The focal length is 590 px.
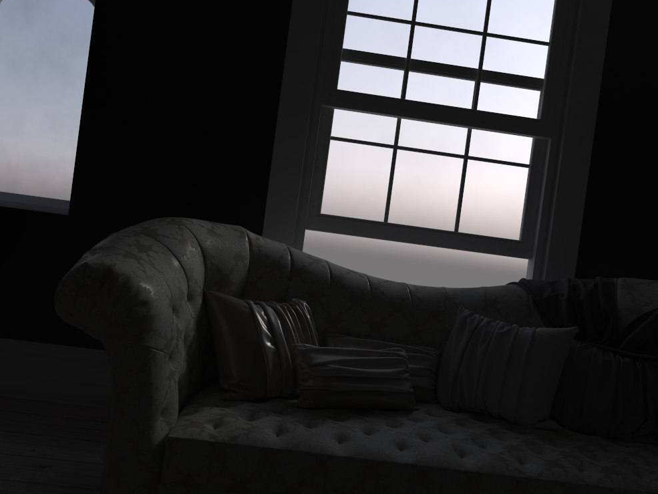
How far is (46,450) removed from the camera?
8.81ft

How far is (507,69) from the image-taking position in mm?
3506

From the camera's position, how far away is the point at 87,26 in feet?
12.4

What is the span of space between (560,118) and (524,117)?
0.21 m

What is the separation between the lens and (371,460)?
6.21 ft

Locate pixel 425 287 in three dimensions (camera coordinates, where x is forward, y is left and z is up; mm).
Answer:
(3041, -495, -207)

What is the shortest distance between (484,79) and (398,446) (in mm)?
2327

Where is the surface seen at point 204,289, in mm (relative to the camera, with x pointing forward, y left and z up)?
(2484, 522, -180)

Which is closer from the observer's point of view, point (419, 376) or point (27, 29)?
point (419, 376)

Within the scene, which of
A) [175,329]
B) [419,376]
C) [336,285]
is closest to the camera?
[175,329]

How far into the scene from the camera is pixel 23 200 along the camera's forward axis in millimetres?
3723

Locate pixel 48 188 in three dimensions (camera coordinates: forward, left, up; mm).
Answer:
(3775, 1782, 373)

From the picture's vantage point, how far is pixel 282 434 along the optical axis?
1.99m

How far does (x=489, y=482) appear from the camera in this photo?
6.24 ft

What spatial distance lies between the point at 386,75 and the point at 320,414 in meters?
2.08

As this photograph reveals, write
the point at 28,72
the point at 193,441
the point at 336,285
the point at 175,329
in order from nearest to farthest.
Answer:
the point at 193,441 → the point at 175,329 → the point at 336,285 → the point at 28,72

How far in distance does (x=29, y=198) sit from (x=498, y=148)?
2.91 metres

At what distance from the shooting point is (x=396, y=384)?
2.41 metres

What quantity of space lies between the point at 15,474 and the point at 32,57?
260 cm

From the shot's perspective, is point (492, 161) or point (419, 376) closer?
point (419, 376)

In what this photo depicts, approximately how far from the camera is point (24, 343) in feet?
11.2

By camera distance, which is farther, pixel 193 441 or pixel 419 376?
pixel 419 376

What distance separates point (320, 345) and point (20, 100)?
8.40 ft
